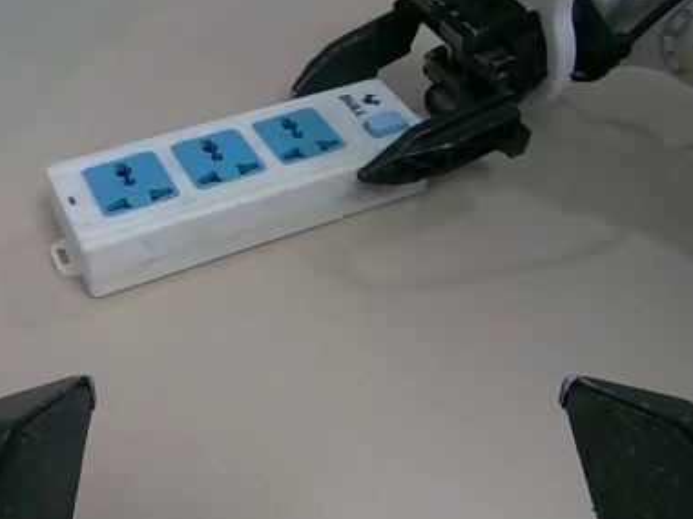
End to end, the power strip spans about 6.2 inches.
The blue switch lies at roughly 13.3 inches from the camera.
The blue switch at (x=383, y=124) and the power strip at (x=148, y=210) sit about 4.8 inches from each other.
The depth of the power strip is 11.9 inches.
